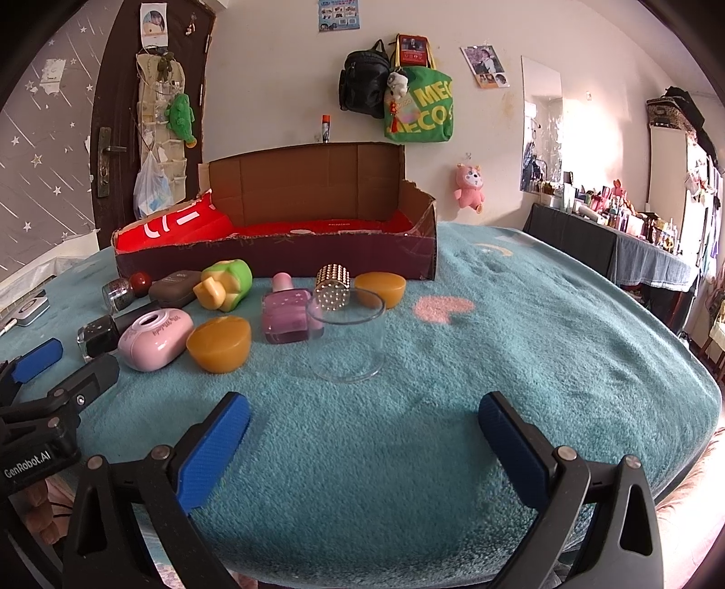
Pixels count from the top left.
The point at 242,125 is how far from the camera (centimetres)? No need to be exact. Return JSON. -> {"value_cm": 108}
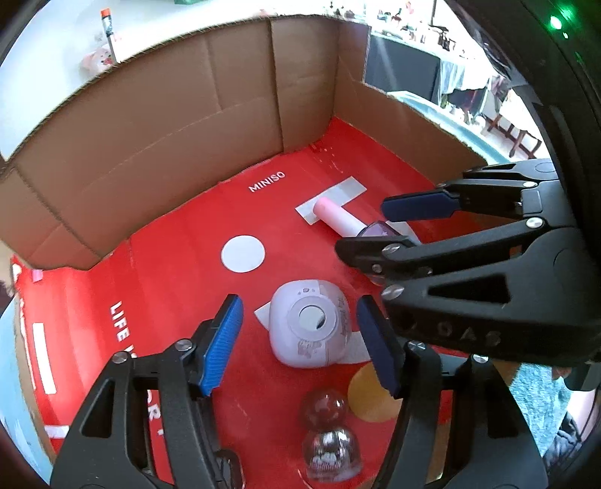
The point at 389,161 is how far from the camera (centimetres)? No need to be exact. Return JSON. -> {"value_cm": 19}
